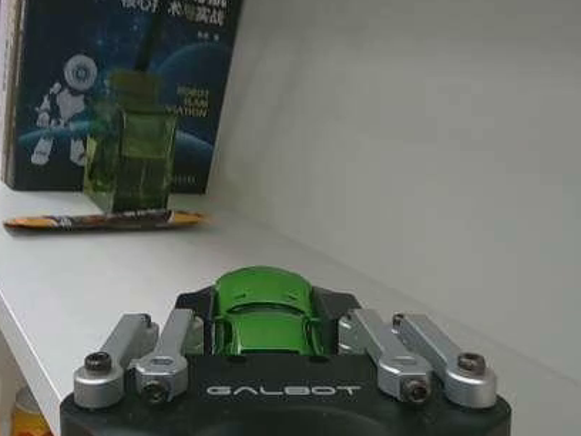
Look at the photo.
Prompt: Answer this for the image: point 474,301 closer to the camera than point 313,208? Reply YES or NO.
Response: YES

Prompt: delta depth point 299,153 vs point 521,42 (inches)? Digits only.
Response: 5.6

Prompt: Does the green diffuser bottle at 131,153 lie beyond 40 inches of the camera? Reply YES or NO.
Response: NO

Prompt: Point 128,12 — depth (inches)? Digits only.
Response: 18.2

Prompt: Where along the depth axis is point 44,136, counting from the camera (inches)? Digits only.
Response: 18.1

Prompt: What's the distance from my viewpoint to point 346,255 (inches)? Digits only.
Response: 16.6

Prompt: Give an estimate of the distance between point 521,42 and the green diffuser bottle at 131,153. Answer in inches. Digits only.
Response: 10.8

